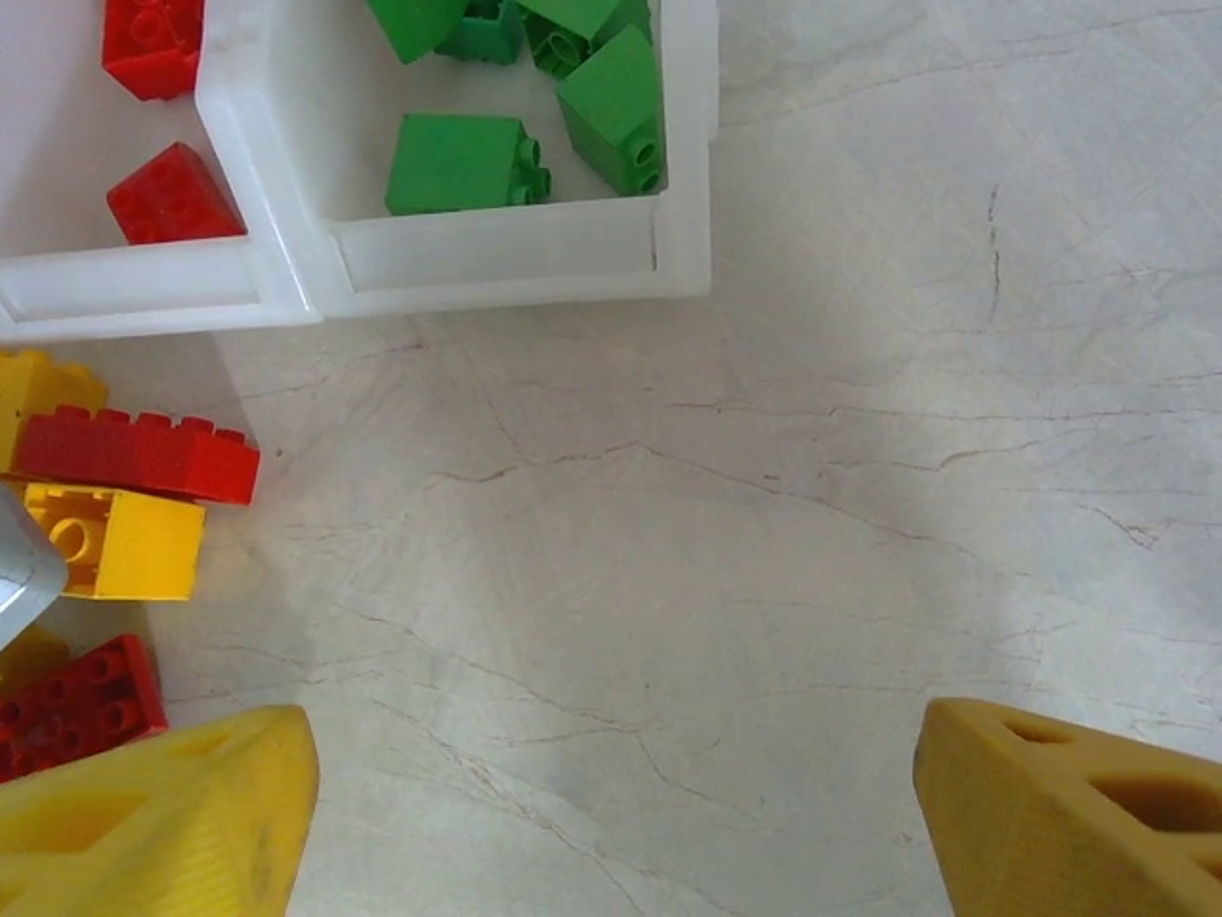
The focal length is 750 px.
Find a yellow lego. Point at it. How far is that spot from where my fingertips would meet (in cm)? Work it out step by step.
Where the fingertips would meet: at (614, 744), depth ~ 9.3 cm
Yellow lego: at (128, 545), depth ~ 22.3 cm
Forward = object depth - fingertip depth = 22.3 - 9.3 = 13.0 cm
Right of the fingertips ~ -14.3 cm
Down from the fingertips ~ -1.0 cm
Total distance = sqrt(forward**2 + right**2 + down**2) = sqrt(13.0**2 + (-14.3)**2 + (-1.0)**2) = 19.4 cm
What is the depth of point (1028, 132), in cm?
23.4
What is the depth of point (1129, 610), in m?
0.203
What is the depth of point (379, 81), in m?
0.248
